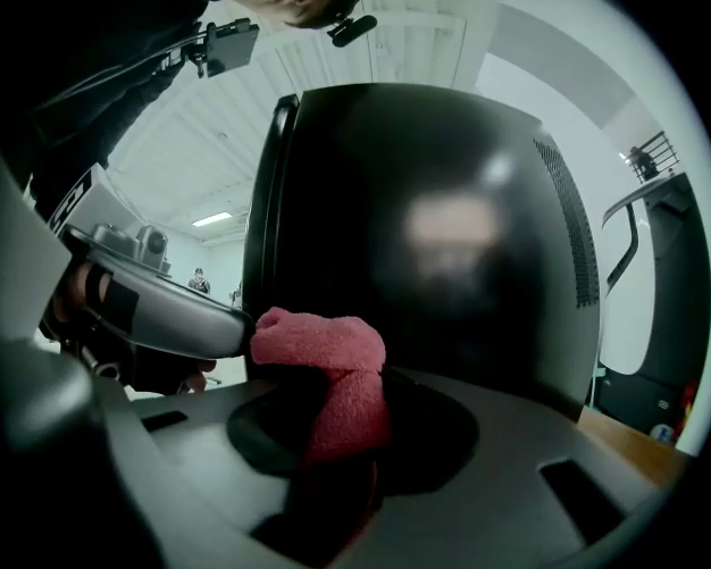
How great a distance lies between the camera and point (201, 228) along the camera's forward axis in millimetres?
3293

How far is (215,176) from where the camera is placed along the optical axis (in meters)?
2.00

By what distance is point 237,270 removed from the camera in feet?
12.11

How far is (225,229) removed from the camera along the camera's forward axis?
3.50m

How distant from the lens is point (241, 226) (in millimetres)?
3423

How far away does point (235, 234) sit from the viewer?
3544 mm

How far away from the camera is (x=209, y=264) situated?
3.80m

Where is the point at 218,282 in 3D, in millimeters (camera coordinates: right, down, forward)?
(-3524, -53, 3714)

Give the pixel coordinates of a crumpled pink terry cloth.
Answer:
(320, 348)

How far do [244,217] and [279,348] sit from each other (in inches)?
162.35

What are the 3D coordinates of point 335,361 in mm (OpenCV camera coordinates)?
(-10, 41, 85)

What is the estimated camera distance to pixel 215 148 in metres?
1.49
